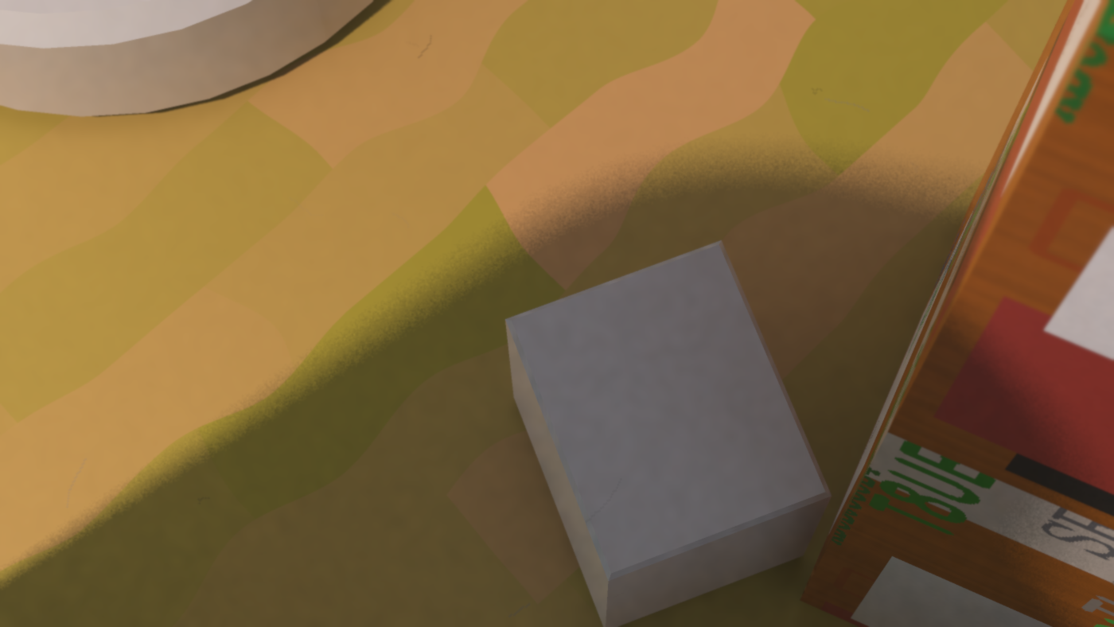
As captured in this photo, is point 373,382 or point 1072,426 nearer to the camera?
point 1072,426

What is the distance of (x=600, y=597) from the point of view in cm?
32.6

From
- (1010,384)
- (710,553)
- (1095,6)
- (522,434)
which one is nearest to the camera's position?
(1095,6)

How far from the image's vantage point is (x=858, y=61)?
0.371 meters

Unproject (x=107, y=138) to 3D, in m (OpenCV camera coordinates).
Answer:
(-0.076, -0.030, 0.368)

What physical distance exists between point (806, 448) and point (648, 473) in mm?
23

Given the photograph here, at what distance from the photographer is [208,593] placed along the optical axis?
0.344m

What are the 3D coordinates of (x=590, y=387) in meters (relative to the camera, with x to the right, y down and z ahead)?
(0.005, 0.011, 0.309)

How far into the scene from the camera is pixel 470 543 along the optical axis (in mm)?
346

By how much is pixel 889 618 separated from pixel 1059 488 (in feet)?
0.311

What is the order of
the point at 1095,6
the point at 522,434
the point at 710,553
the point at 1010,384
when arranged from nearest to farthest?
1. the point at 1095,6
2. the point at 1010,384
3. the point at 710,553
4. the point at 522,434

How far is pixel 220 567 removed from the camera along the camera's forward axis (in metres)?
0.345

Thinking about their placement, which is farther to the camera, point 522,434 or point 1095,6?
point 522,434

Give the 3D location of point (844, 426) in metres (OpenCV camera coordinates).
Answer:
(0.047, 0.018, 0.351)

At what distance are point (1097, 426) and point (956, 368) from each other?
0.048 feet

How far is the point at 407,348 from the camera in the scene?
0.356 metres

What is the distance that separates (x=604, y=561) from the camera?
11.88 inches

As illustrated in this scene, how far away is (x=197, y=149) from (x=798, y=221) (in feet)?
0.335

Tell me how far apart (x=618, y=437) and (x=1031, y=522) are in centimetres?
7.3

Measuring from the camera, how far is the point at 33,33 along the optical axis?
1.111ft

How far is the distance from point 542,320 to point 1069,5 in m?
0.090

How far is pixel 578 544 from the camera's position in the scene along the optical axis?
33.0 centimetres

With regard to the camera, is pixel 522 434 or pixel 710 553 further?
pixel 522 434
